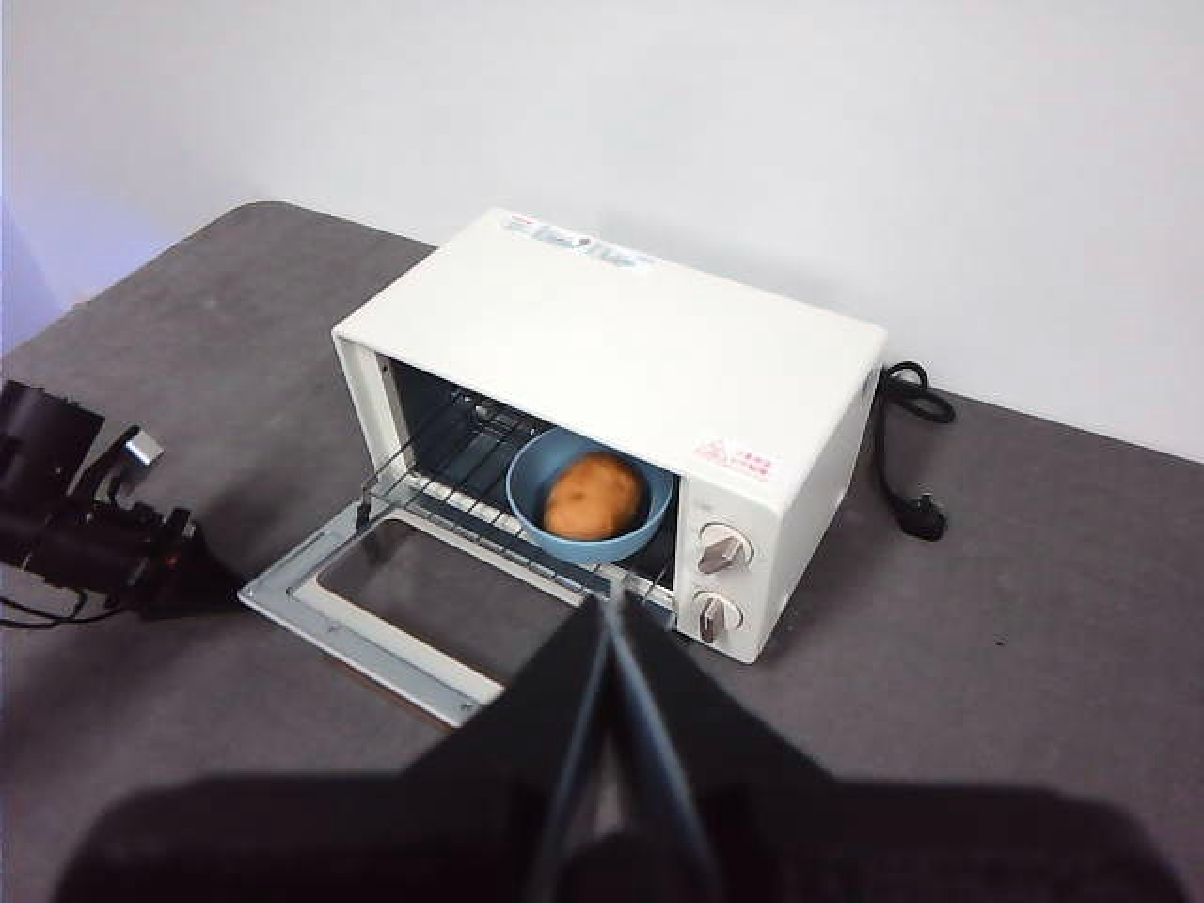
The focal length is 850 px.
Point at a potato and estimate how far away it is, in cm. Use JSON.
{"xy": [593, 493], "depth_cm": 59.2}
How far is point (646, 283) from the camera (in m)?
0.673
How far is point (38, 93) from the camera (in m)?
1.210
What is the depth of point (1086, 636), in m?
0.688
